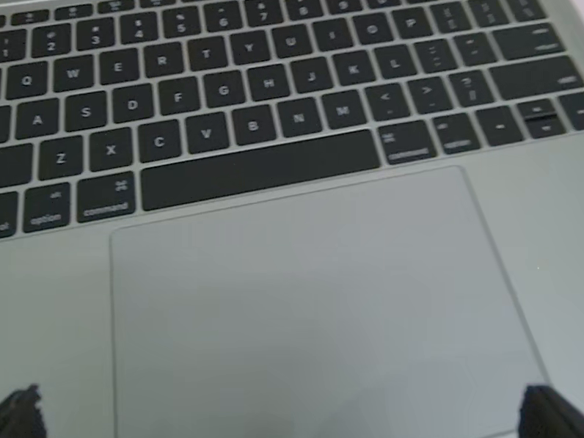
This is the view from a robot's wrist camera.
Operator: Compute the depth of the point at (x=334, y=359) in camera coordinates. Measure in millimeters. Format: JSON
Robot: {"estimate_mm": 172}
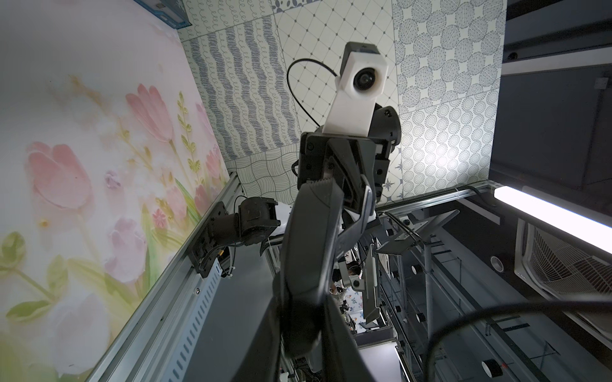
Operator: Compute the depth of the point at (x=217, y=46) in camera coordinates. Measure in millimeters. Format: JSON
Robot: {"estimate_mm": 651}
